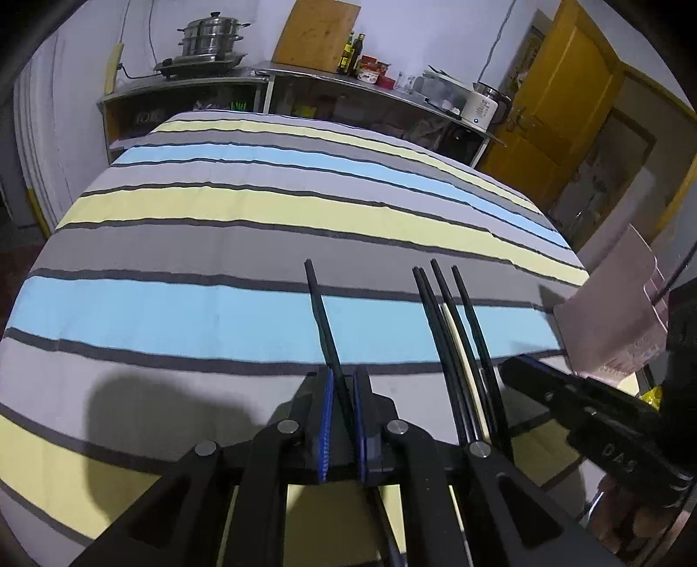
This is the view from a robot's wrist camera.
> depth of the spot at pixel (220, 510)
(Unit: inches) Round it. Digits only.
2
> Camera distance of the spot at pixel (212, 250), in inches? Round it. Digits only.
6
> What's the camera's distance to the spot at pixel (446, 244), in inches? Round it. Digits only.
9
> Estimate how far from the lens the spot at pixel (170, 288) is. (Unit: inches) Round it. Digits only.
5
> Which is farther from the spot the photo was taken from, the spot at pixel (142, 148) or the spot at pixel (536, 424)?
spot at pixel (142, 148)
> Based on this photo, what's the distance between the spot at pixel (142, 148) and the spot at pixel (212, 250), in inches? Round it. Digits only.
9
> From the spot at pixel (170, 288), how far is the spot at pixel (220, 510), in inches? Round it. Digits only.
5
